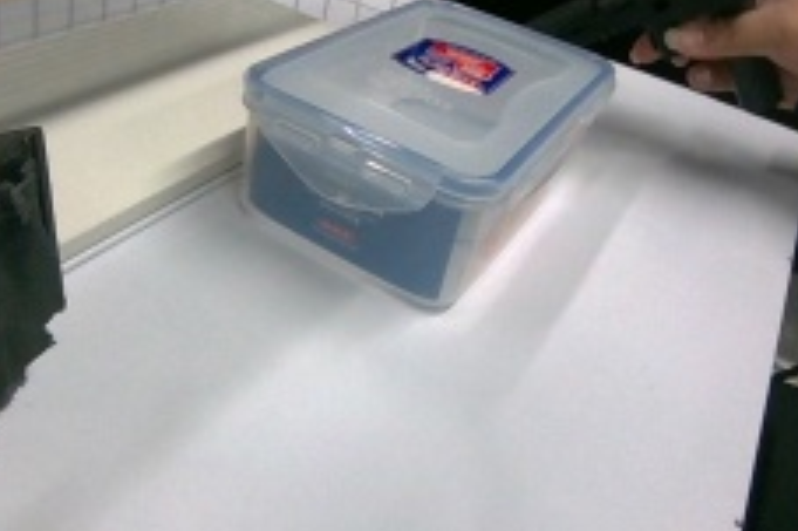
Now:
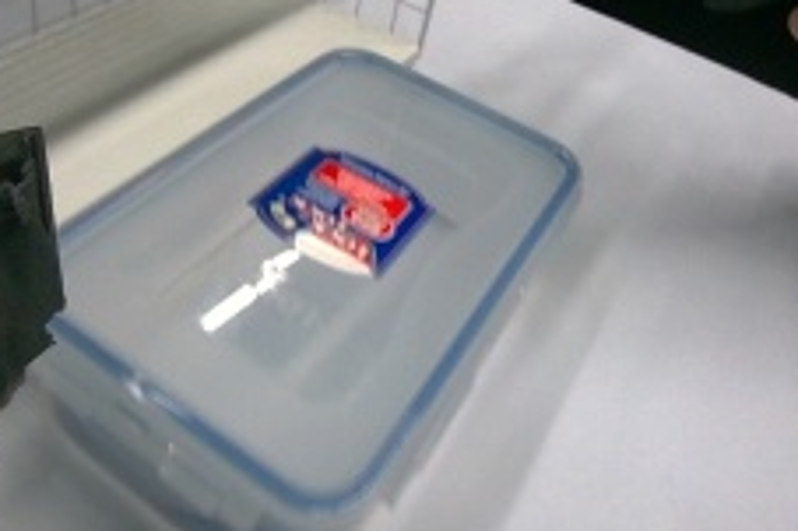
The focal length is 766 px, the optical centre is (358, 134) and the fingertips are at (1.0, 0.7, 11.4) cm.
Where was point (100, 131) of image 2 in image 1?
[131, 96]
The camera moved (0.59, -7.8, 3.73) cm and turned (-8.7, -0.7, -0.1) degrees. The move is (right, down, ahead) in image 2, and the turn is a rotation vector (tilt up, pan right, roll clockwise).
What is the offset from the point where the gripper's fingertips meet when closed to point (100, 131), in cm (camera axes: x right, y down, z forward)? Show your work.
In image 1: (131, 96)
Lens distortion: small
With the camera's turn undone = (131, 96) rotated by (8.7, 0.7, 0.1) degrees = (137, -22)
Disparity in y = -22 - 131 = -153 px
Pixels from centre = -22 - 134 = -156 px
Depth = (focal length * move down - pixels from centre * move ahead) / disparity = (766 * (-7.8) - (-156) * 3.73) / (-153) = (-5974.8 - (-581.88)) / (-153) = -5392.92 / (-153) = 35.2 cm
Right of the camera = (x - centre x) * depth / focal length = (100 - 358) * 35.2 / 766 = -11.9 cm
Down from the camera = (y - centre y) * depth / focal length = (131 - 134) * 35.2 / 766 = -0.1 cm
Offset = (right, down, depth) - fingertips = (-11.9, -0.1, 35.2) - (1.0, 0.7, 11.4) = (-12.9, -0.8, 23.8) cm
Between the fingers? no
